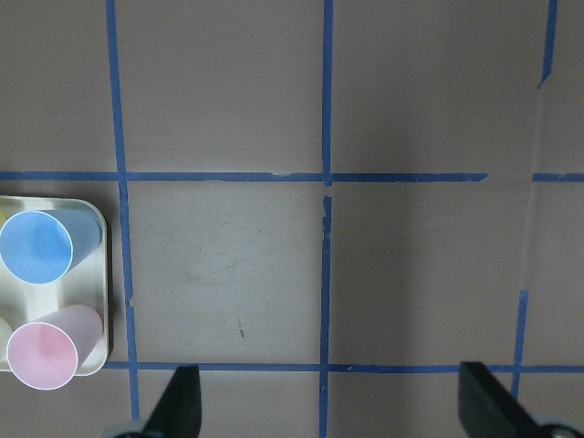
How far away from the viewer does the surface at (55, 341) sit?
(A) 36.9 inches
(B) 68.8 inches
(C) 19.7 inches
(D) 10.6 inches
C
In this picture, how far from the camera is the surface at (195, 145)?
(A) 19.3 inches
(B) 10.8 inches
A
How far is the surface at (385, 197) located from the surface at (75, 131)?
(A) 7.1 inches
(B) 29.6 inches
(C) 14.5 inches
C
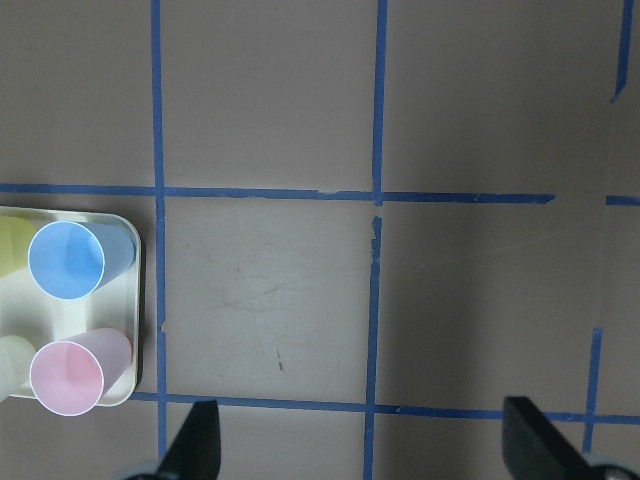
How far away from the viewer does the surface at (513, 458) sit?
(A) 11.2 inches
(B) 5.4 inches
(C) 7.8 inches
B
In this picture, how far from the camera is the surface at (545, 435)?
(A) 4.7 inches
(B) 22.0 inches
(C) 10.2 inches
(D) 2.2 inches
A
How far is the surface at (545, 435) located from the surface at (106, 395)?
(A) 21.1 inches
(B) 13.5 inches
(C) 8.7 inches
A
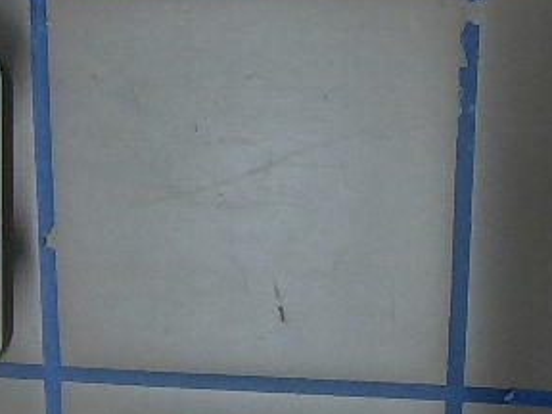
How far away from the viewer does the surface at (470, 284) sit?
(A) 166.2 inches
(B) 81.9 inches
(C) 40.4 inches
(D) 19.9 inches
D
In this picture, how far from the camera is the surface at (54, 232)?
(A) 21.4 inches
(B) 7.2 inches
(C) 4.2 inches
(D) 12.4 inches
A
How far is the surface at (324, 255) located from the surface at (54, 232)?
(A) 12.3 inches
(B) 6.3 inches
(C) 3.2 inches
B
